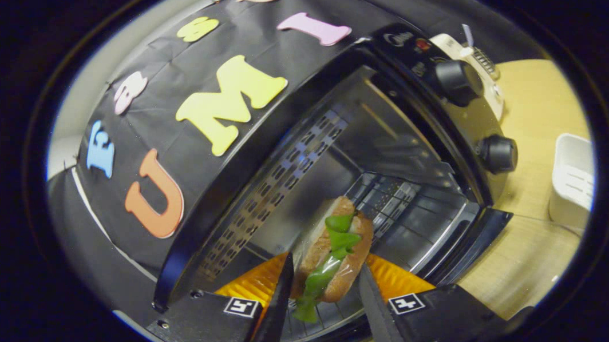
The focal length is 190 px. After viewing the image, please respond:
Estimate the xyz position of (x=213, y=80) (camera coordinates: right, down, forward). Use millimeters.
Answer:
(-345, -390, 558)

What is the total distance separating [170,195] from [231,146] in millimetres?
318

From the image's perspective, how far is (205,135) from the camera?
570 mm

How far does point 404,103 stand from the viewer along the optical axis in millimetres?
93

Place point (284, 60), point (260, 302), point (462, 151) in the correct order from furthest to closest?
point (284, 60) > point (462, 151) > point (260, 302)

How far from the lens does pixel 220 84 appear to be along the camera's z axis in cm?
54.9

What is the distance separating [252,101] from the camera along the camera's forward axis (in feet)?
1.80

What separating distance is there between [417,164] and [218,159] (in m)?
0.57

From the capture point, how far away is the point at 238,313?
0.148 feet

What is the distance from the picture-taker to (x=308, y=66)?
53.9 centimetres

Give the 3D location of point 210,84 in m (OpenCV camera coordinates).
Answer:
(-0.353, -0.370, 0.556)

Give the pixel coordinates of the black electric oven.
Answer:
(461, 120)

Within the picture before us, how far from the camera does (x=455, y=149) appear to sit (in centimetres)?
8.9

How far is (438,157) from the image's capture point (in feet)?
0.36

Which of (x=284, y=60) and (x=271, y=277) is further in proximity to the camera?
(x=284, y=60)

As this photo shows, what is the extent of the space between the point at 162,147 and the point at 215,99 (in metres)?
0.30

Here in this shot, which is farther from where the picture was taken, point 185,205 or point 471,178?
point 185,205

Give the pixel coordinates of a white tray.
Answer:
(573, 177)

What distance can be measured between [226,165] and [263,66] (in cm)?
62.5
